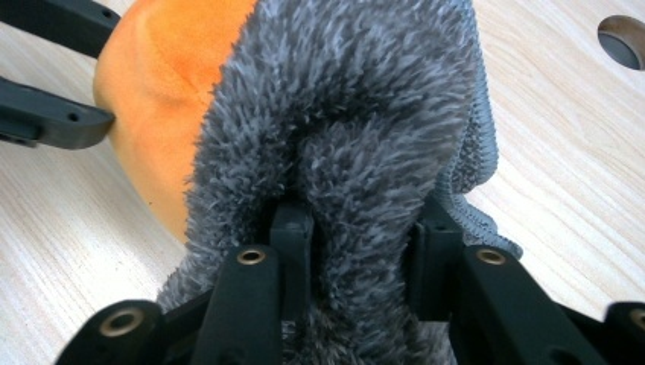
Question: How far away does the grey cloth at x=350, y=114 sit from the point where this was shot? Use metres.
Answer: 0.073 metres

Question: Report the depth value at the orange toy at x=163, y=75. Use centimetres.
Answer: 9.4 centimetres

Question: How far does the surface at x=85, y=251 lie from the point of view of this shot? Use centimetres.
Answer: 16.4 centimetres

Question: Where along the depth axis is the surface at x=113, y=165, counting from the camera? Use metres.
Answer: 0.179 metres

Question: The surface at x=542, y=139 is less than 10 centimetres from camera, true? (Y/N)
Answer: N

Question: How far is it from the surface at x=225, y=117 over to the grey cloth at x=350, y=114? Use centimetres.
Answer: 2.7 centimetres

